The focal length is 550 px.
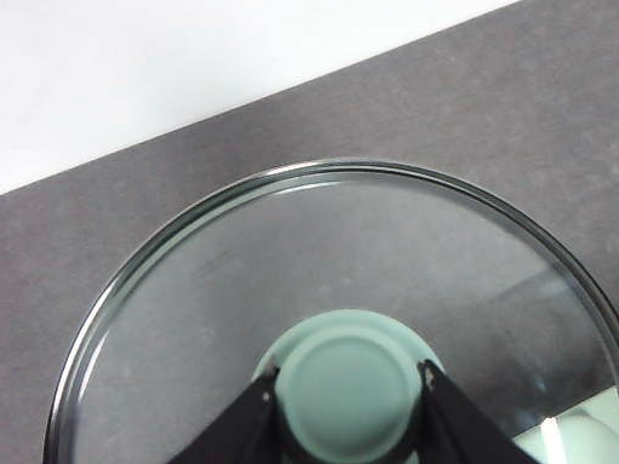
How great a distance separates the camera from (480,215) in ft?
0.57

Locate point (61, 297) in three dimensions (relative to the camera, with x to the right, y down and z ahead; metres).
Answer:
(-0.201, 0.054, 0.463)

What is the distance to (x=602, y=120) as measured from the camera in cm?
50.2

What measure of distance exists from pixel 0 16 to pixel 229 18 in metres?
0.16

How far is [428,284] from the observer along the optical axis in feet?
1.39

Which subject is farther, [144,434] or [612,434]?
[144,434]

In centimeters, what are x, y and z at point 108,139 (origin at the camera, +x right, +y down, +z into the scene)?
(-18.0, -8.3, 51.5)

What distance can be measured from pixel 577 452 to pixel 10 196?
0.49 m

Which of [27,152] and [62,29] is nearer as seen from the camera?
[62,29]

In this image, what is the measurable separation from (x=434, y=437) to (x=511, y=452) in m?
0.02

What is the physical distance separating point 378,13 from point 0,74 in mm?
317

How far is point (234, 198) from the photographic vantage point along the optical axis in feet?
0.57

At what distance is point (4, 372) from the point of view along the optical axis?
437mm

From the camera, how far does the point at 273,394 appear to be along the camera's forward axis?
10.5cm

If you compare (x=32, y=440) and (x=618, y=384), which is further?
(x=32, y=440)

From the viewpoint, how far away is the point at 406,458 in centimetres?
10.0

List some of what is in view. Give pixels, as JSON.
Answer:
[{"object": "glass lid", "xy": [354, 360]}]

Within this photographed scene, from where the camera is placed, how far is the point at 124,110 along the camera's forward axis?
49.3 cm
